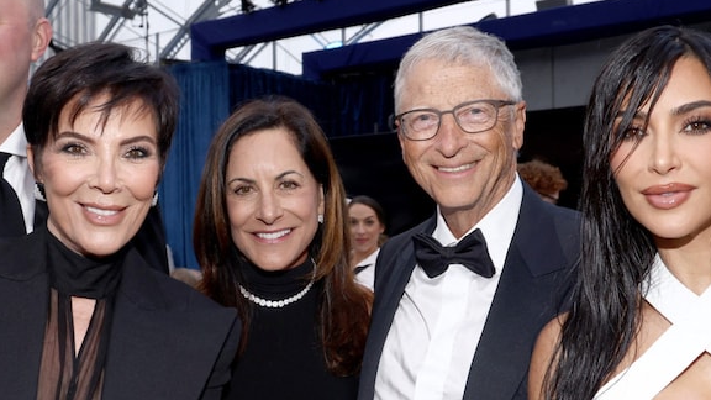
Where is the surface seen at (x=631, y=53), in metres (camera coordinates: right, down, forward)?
(0.54, -0.28, 1.63)

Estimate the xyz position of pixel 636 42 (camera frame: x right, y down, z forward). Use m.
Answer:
(0.55, -0.31, 1.64)

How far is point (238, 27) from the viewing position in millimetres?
9732

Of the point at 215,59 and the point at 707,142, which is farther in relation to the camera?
the point at 215,59

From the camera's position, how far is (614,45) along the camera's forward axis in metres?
10.1

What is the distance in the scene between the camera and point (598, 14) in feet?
28.5

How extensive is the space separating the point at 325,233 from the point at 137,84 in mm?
856

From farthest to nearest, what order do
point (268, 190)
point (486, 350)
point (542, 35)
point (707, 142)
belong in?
1. point (542, 35)
2. point (268, 190)
3. point (486, 350)
4. point (707, 142)

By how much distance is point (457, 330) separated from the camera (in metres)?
2.06

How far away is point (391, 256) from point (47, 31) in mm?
1168

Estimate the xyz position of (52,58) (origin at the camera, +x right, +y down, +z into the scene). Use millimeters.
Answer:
(-637, -297, 1770)

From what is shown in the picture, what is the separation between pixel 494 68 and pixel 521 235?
45cm

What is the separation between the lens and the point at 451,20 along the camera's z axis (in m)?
13.0

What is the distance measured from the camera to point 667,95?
5.11 ft

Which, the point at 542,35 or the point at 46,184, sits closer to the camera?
the point at 46,184

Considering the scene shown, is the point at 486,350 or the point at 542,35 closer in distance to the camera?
the point at 486,350

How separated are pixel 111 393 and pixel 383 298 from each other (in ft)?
2.90

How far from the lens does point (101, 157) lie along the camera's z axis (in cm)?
174

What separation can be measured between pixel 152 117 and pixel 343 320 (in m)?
0.88

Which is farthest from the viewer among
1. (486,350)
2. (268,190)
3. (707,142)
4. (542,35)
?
(542,35)

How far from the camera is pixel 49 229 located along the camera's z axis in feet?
5.92

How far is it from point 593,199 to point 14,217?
136 centimetres

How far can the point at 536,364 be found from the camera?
71.9 inches
